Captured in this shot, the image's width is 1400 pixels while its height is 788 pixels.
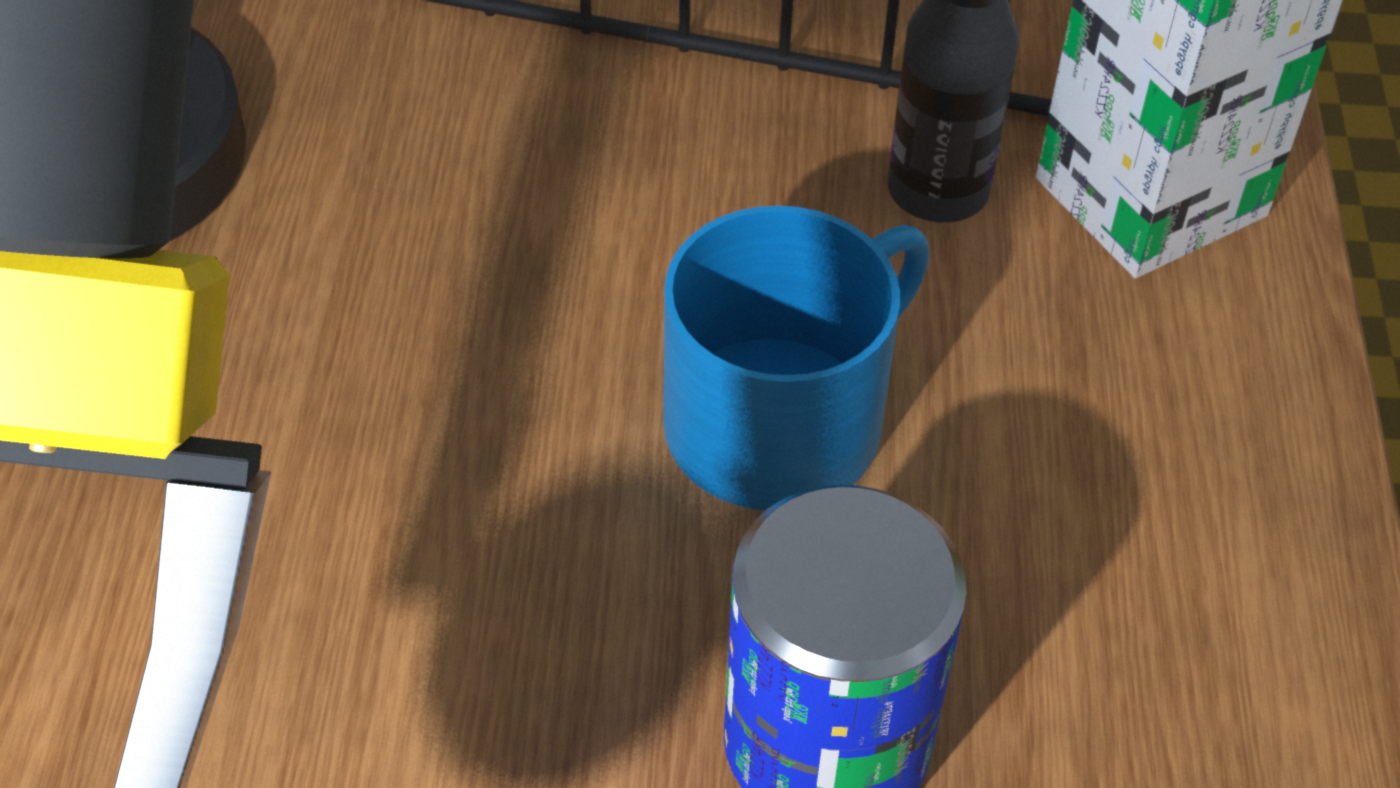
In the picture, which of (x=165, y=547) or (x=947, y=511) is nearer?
(x=165, y=547)

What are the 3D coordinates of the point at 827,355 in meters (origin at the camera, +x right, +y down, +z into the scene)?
(0.053, -0.016, 0.821)

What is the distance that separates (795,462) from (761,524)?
11.7 centimetres

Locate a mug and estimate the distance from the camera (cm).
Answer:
(782, 323), 81.8 cm

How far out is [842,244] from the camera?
2.525ft

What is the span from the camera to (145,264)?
0.38 meters

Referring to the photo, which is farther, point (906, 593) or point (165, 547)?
point (906, 593)

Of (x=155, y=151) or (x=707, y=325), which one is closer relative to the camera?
(x=155, y=151)

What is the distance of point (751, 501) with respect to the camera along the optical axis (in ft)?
2.54

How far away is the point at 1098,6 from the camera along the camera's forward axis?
0.80m

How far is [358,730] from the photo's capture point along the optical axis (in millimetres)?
712

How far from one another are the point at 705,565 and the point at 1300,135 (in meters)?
0.36

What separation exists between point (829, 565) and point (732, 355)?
0.21m

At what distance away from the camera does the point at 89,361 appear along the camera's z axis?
1.223ft

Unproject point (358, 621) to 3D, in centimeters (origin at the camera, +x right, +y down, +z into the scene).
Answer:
(-12.7, 8.5, 74.1)

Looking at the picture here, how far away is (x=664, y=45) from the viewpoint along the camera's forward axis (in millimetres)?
946

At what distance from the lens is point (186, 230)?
2.816ft

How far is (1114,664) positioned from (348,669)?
28.2cm
